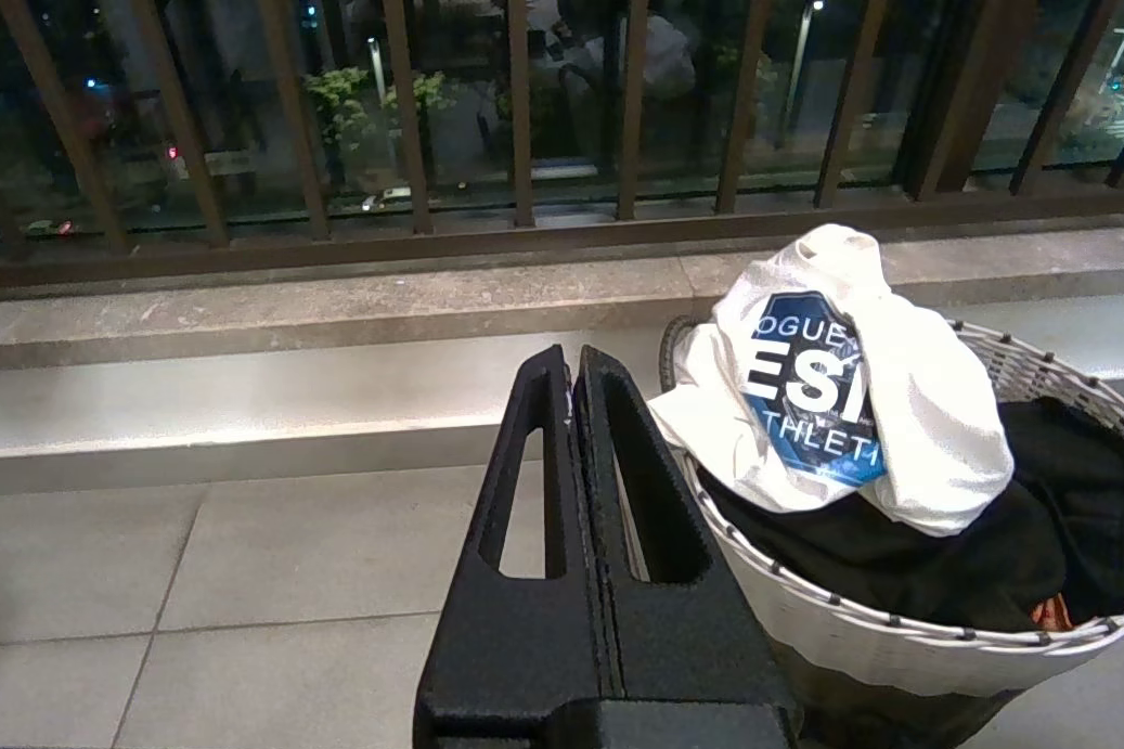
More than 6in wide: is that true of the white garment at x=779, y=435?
Yes.
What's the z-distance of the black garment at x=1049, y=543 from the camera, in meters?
0.520m.
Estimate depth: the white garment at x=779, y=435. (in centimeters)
52.7cm.
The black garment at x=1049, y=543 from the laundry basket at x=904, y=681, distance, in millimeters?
151mm.
